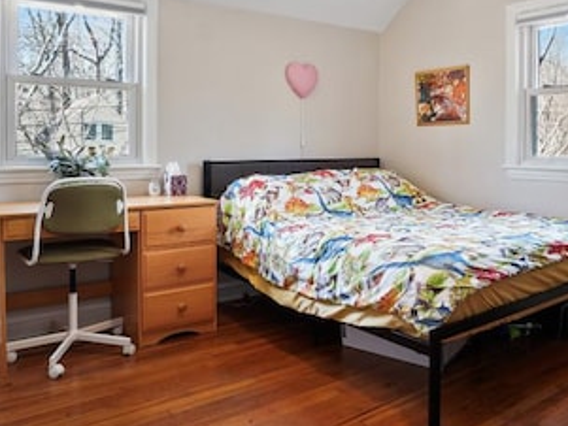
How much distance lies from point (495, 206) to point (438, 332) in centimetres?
176

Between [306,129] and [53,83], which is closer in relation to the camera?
[53,83]

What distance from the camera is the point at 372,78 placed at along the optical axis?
14.5 feet

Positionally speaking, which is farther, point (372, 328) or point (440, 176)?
point (440, 176)

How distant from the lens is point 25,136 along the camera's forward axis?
11.0 feet

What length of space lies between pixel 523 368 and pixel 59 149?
2793 millimetres

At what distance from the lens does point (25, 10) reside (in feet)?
10.7

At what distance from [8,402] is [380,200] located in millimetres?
2304

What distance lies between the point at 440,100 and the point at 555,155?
0.94m

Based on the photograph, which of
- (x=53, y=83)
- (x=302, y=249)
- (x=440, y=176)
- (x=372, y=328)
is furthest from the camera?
(x=440, y=176)

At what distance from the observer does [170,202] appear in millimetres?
3249

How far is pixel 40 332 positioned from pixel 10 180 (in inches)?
33.7

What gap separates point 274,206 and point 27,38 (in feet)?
5.54

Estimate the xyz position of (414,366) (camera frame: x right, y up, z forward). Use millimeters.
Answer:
(643, -736, 2734)

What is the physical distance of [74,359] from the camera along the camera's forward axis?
305 cm

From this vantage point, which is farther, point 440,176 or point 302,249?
point 440,176

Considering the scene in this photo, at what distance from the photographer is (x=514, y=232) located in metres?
2.77

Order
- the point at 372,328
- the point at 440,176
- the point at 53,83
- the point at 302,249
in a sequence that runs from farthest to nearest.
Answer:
1. the point at 440,176
2. the point at 53,83
3. the point at 302,249
4. the point at 372,328

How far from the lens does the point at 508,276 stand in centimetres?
226

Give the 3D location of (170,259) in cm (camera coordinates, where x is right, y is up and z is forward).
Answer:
(-59, -23, 318)

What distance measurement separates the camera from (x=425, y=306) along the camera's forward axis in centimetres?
212

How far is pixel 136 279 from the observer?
3.14 metres

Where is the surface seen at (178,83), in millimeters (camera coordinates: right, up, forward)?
(-666, 848, 3653)
